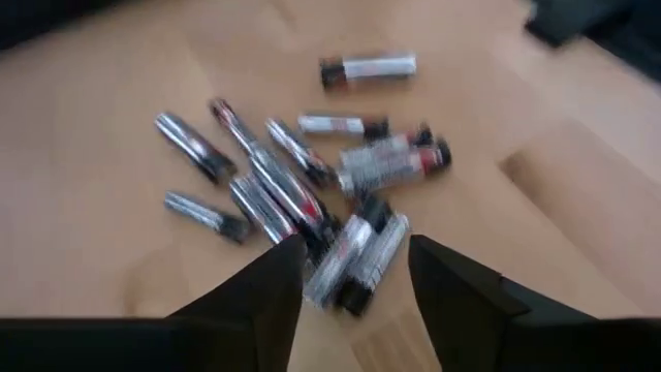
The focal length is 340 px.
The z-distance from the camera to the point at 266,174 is 14.7 centimeters.
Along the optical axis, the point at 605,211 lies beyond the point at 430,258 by 4.4 centimeters.
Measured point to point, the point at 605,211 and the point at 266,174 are 14.1 centimeters apart.
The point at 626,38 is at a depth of 17.4 centimeters.
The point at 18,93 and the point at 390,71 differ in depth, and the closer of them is the point at 390,71.
